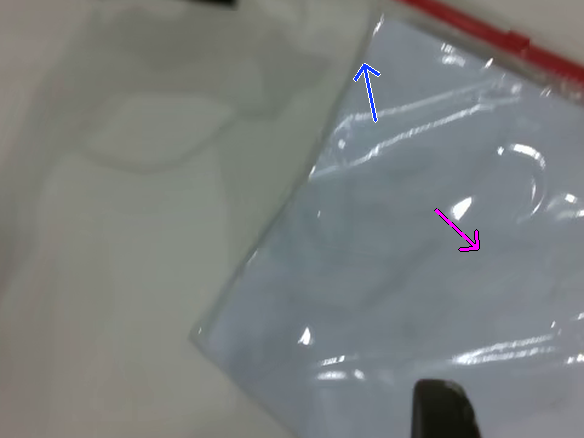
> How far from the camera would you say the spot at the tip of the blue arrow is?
17.1 inches
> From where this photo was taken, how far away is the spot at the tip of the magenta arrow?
14.2 inches
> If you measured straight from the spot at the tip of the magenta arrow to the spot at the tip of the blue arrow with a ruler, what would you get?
5.4 inches
